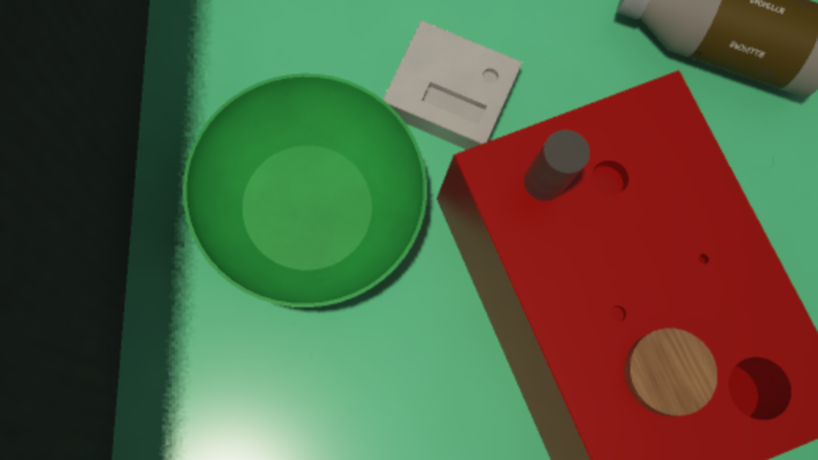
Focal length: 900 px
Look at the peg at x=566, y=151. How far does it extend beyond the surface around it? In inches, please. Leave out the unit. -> 2
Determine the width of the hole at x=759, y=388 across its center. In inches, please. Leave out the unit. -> 1
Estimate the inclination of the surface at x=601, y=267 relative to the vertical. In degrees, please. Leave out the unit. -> 90
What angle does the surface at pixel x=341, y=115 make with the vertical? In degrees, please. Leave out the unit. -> 37
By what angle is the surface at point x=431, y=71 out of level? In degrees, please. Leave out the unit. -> 0
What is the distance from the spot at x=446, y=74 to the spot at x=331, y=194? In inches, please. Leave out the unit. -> 4
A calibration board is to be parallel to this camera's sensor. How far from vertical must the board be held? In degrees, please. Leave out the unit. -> 75
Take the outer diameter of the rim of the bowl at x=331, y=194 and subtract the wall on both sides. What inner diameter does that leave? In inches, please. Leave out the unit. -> 5
